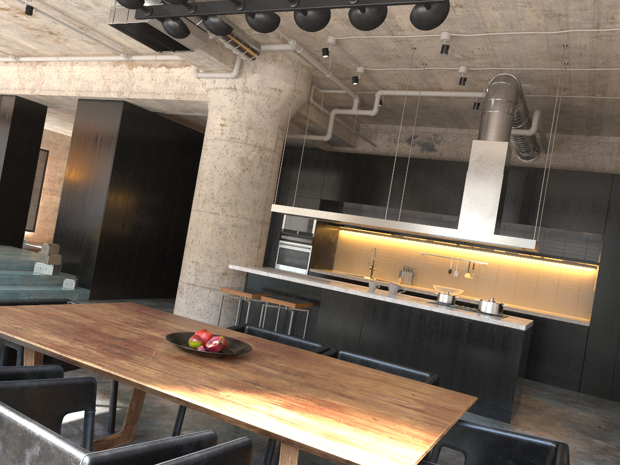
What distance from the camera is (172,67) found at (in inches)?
294

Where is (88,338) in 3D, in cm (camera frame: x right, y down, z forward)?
(-106, 51, 255)

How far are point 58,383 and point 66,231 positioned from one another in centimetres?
689

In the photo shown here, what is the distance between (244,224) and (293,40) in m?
2.32

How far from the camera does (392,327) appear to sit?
572 cm

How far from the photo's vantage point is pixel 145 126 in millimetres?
8463

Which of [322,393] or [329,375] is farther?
[329,375]

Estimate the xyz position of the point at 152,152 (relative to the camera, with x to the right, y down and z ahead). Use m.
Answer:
(-2.54, -1.29, 8.68)

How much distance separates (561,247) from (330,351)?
6.38 meters

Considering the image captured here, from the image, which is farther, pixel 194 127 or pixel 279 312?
pixel 194 127

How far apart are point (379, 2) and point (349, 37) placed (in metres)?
3.88

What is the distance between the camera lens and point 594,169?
8386 mm

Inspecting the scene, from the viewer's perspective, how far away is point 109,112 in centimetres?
813

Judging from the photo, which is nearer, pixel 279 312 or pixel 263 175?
pixel 279 312

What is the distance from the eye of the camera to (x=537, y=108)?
298 inches

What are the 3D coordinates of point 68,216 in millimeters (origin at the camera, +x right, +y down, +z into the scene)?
(-3736, -248, 8313)

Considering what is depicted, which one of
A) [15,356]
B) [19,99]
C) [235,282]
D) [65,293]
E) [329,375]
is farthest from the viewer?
[19,99]

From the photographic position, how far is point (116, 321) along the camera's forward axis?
3069mm

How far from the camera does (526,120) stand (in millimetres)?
6924

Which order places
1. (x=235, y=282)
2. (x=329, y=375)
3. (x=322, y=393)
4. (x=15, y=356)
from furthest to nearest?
(x=235, y=282) > (x=15, y=356) > (x=329, y=375) > (x=322, y=393)

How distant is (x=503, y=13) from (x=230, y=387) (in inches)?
175

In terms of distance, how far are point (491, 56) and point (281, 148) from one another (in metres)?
2.88

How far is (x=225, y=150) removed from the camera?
6.88 metres
